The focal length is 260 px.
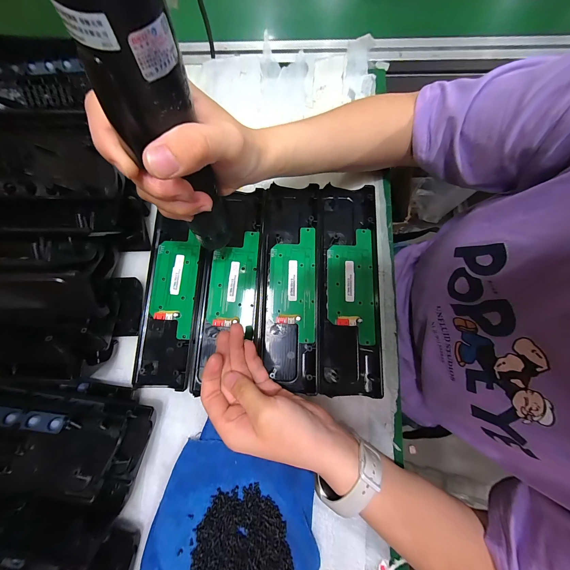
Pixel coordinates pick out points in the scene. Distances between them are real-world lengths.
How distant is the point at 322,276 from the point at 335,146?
0.456 feet

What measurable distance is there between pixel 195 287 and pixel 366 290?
0.669 ft

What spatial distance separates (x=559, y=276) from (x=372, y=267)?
158mm

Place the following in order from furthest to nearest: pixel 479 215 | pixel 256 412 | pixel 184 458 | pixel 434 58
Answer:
pixel 434 58 → pixel 184 458 → pixel 479 215 → pixel 256 412

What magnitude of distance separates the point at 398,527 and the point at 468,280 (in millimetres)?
223

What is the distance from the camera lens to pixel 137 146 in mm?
135

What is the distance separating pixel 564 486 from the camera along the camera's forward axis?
19.5cm

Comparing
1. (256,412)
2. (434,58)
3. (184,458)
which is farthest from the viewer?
(434,58)

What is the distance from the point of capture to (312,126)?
0.786 ft

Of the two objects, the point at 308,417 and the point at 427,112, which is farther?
the point at 427,112

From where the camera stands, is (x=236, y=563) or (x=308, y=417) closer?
(x=308, y=417)

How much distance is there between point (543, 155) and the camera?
19.9cm

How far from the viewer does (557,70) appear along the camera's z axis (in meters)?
0.19

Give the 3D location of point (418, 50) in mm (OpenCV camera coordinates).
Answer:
(196, -346, 381)

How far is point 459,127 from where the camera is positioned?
0.793ft

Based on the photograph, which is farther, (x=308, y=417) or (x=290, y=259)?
(x=290, y=259)

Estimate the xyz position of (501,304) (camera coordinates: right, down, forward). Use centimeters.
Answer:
(18.2, 1.6, 21.8)

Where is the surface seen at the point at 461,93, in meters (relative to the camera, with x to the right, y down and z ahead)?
(0.162, -0.176, 0.238)

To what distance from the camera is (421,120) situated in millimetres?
268

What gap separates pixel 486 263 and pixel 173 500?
37.8cm

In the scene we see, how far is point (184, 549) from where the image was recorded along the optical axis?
263 millimetres

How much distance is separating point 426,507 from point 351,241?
0.28 metres

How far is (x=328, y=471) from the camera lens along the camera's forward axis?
0.21 m
